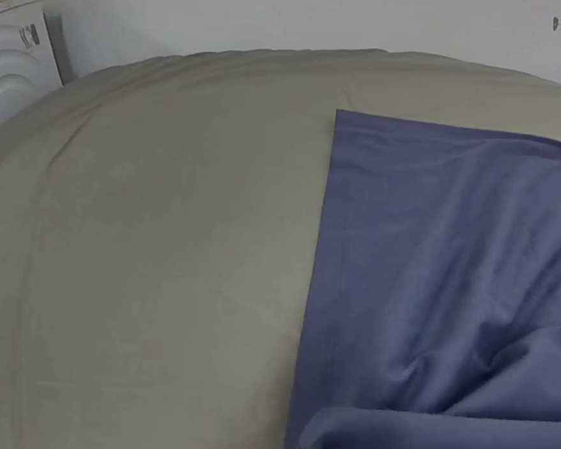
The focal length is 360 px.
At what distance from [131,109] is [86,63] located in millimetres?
832

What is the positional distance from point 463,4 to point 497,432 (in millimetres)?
1154

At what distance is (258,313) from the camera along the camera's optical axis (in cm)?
22.3

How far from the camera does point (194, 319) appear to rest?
0.222 meters

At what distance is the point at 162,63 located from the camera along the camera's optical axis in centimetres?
94.0

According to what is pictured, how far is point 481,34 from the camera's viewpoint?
0.911 metres

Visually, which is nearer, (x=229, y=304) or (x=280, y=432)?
(x=280, y=432)

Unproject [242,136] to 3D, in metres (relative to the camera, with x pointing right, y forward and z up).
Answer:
(-0.046, 0.441, 0.108)

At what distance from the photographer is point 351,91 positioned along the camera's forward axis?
0.572 meters

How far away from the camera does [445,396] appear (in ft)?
0.506

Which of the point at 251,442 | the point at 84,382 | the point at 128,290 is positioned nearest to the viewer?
the point at 251,442

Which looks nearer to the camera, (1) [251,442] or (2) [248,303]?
(1) [251,442]

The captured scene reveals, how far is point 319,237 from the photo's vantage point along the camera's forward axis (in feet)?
0.900

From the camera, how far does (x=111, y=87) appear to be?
770 millimetres

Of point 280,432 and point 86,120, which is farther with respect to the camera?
point 86,120

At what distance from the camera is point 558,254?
0.218 metres

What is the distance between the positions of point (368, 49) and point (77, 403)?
1.016 meters

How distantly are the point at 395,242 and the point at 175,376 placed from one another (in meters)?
0.177

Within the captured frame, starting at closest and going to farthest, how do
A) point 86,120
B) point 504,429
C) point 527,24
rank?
point 504,429 < point 86,120 < point 527,24

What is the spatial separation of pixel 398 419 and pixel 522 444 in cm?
5.9

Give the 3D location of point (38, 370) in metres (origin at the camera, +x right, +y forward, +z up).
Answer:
(-0.164, 0.197, -0.088)

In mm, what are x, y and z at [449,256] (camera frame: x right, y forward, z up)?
(116, 233, -19)

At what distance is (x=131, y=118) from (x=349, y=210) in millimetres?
433
